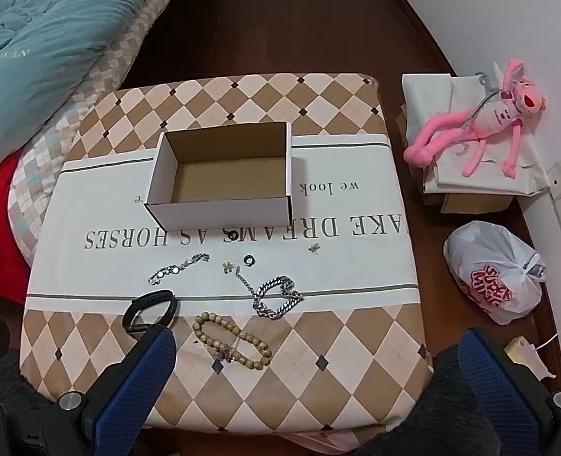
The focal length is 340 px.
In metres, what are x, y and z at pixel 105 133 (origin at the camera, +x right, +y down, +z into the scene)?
(-0.328, -0.173, 0.552)

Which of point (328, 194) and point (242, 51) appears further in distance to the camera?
point (242, 51)

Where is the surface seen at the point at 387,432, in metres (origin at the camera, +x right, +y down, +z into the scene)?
(0.116, 0.232, 0.318)

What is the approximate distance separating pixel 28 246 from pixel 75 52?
39.1cm

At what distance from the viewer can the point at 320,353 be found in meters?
0.37

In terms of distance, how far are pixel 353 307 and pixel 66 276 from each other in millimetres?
410

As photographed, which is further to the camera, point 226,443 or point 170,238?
point 226,443

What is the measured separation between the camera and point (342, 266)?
0.41 meters

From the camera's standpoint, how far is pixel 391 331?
370 mm

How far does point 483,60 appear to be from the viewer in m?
0.89

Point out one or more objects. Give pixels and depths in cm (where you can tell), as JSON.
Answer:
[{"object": "silver heart-shaped chain", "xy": [276, 293]}, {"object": "white plastic bag", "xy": [494, 274], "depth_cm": 65.7}, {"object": "black watch band", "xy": [150, 308]}, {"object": "open white cardboard box", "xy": [224, 176], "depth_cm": 48.3}, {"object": "wooden bead bracelet", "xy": [232, 341]}, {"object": "small black ring", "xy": [248, 261]}]

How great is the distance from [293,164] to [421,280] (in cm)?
55.6

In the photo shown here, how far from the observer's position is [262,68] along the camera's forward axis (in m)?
1.28

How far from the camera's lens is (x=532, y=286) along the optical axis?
2.150 feet

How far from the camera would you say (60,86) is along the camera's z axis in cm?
53.4

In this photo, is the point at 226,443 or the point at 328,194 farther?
the point at 226,443

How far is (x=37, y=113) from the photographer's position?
0.50 metres

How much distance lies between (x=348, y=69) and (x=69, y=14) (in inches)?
41.86
